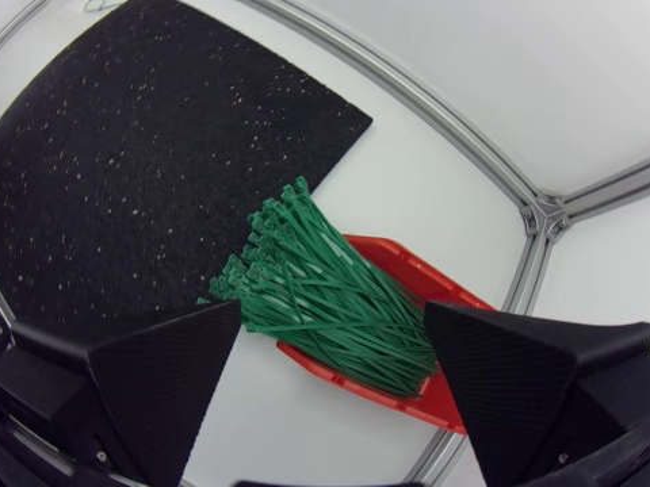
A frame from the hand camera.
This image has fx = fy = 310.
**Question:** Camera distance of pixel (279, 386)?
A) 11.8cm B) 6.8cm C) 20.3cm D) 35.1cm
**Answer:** D)

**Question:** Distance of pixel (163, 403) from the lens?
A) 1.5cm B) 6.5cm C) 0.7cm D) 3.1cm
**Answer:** B)

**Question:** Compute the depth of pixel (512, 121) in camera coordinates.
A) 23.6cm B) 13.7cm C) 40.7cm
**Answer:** C)

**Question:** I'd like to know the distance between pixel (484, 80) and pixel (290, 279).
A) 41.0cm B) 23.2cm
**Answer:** A)

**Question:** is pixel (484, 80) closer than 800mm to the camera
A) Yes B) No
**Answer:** A)

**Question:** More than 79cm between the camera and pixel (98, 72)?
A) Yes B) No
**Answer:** B)

